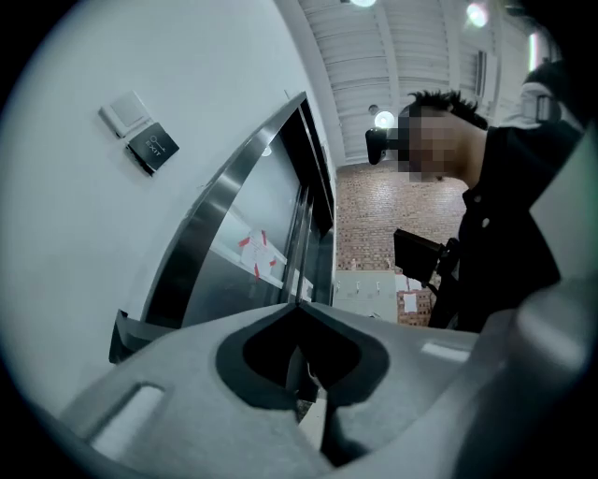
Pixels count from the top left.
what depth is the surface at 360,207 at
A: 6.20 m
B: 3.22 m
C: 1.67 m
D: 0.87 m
B
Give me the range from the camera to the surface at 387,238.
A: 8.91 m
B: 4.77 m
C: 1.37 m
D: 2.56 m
D
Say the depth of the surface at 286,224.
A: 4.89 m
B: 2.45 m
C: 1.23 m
C
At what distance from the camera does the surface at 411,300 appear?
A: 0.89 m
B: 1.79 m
B
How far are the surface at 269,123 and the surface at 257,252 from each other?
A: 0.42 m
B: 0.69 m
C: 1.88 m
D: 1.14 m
B
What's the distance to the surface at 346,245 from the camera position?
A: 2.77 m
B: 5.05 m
A
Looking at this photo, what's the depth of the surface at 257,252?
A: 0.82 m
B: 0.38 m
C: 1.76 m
A
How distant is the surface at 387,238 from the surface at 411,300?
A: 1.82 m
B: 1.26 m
B
